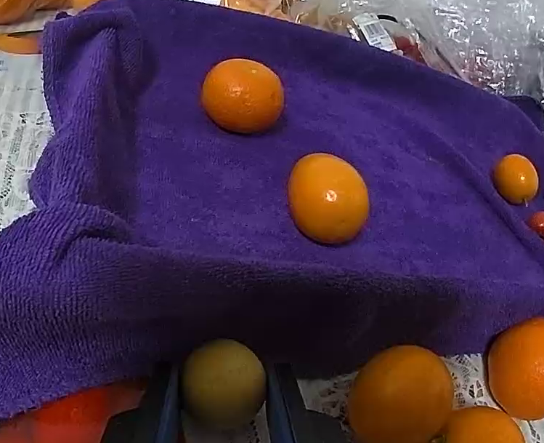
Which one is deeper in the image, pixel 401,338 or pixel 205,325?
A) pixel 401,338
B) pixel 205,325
A
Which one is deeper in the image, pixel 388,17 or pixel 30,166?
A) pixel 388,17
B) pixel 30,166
A
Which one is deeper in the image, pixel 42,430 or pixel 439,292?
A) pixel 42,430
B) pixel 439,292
B
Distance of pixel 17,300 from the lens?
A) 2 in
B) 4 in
B
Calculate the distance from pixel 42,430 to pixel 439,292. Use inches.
5 in
